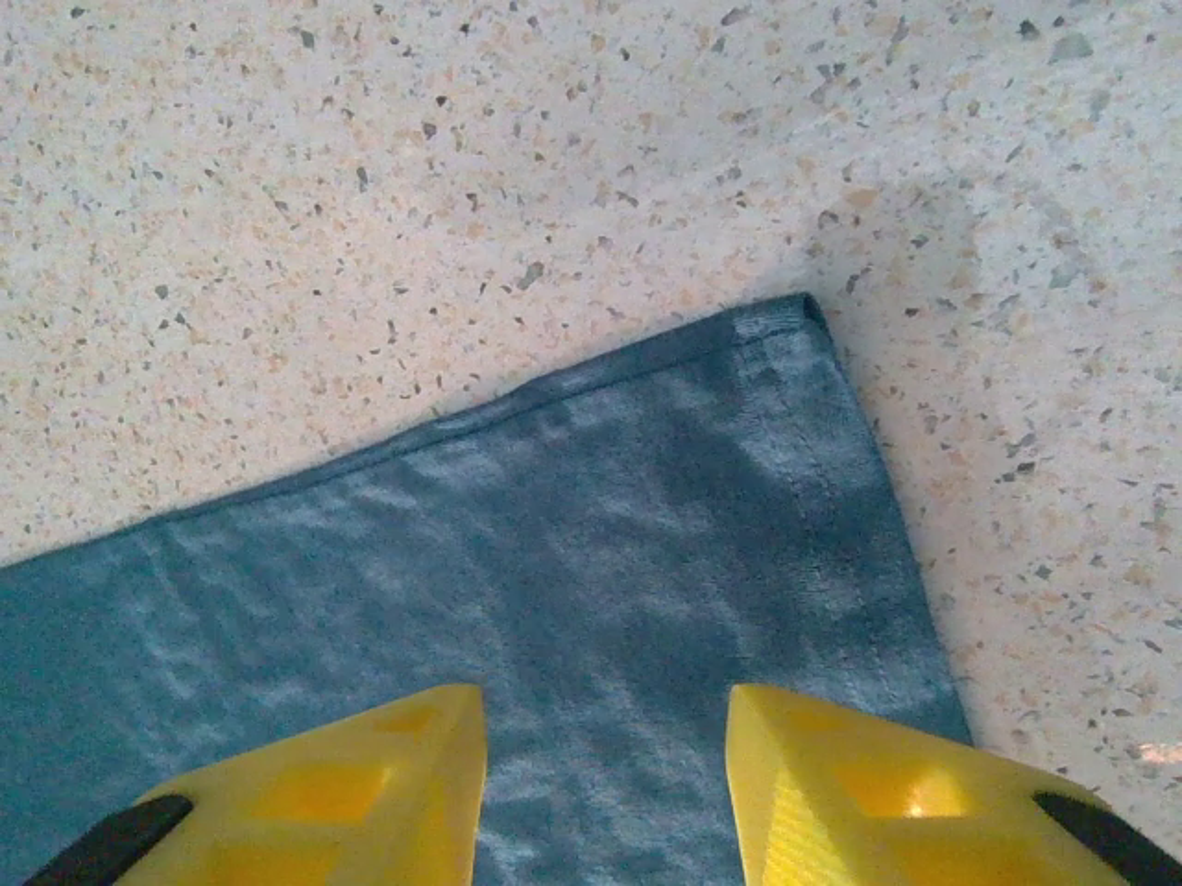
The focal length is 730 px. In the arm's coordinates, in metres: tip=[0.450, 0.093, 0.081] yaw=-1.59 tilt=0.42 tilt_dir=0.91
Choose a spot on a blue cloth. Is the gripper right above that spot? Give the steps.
Blue cloth: at (658, 526)
Going straight down, the gripper lands at: (709, 549)
Gap right in the picture ≈ -0.011 m
Gap up in the picture ≈ 0.004 m
Picture right, in the arm's axes = (cos(yaw), sin(yaw)) = (cos(-1.59), sin(-1.59)) = (-0.019, -1.000)
Picture up, in the arm's axes = (-sin(yaw), cos(yaw)) = (1.000, -0.019)
Move = gap right × picture right + gap up × picture up = -0.011 × (-0.019, -1.000) + 0.004 × (1.000, -0.019) = (0.004, 0.011) m
New position = tip + move = (0.450, 0.093) + (0.004, 0.011) = (0.454, 0.104) m
Distance to move = √(0.004² + 0.011²) = 0.012 m
Lined up (within 0.02 m)? 0.012 < 0.02, so yes
